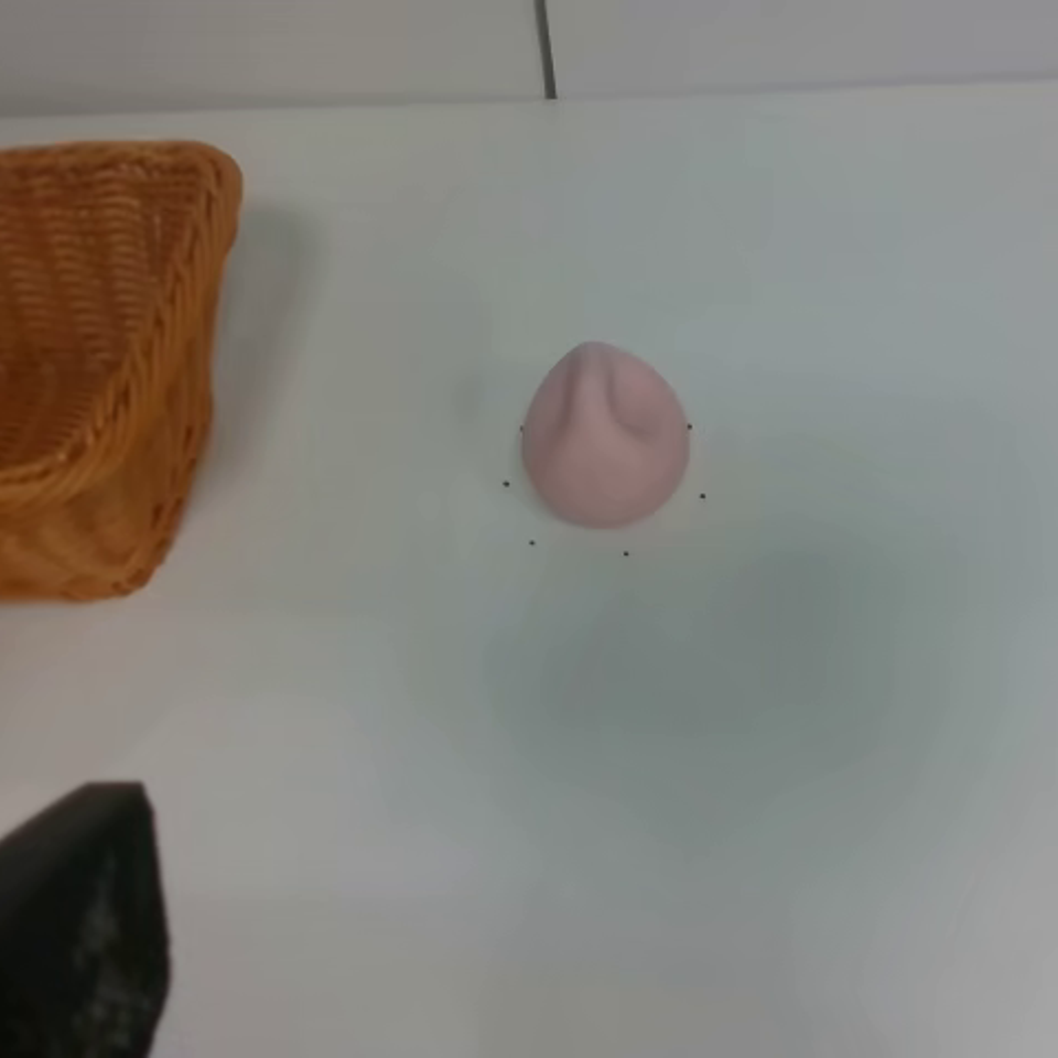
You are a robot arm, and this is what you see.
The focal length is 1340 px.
How wide is the peach, for grasping purposes (millimetres)? Number only.
63
The peach — depth (millimetres)? Number only.
476
how far is the basket @ (58, 364) from the peach @ (602, 435) in real life
Use millimetres. Number only.
251
